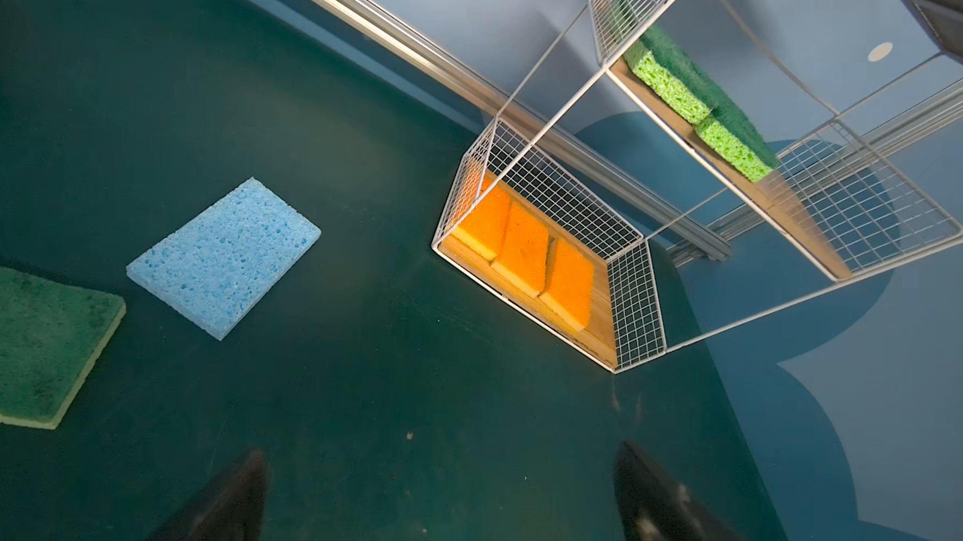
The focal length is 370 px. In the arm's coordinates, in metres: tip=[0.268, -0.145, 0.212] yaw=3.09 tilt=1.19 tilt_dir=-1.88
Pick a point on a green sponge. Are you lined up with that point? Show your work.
Green sponge: pixel (9, 333)
Going straight down, the gripper lands at: (270, 491)
Error right in the picture ~ -0.152 m
Error up in the picture ~ 0.060 m
Picture right, in the arm's axes = (cos(yaw), sin(yaw)) = (cos(3.09), sin(3.09)) = (-0.999, 0.052)
Picture up, in the arm's axes = (-sin(yaw), cos(yaw)) = (-0.052, -0.999)
Move = error right * picture right + error up * picture up = -0.152 * (-0.999, 0.052) + 0.060 * (-0.052, -0.999) = (0.149, -0.068) m
New position = tip + move = (0.268, -0.145) + (0.149, -0.068) = (0.417, -0.213) m
Distance to move = sqrt(0.149**2 + (-0.068)**2) = 0.164 m
Lined up (within 0.02 m)? 0.164 >= 0.02, so no
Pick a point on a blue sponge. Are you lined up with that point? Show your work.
Blue sponge: pixel (223, 256)
Going straight down, the gripper lands at: (270, 491)
Error right in the picture ~ -0.073 m
Error up in the picture ~ 0.134 m
Picture right, in the arm's axes = (cos(yaw), sin(yaw)) = (cos(3.09), sin(3.09)) = (-0.999, 0.052)
Picture up, in the arm's axes = (-sin(yaw), cos(yaw)) = (-0.052, -0.999)
Move = error right * picture right + error up * picture up = -0.073 * (-0.999, 0.052) + 0.134 * (-0.052, -0.999) = (0.066, -0.138) m
New position = tip + move = (0.268, -0.145) + (0.066, -0.138) = (0.334, -0.283) m
Distance to move = sqrt(0.066**2 + (-0.138)**2) = 0.153 m
Lined up (within 0.02 m)? 0.153 >= 0.02, so no
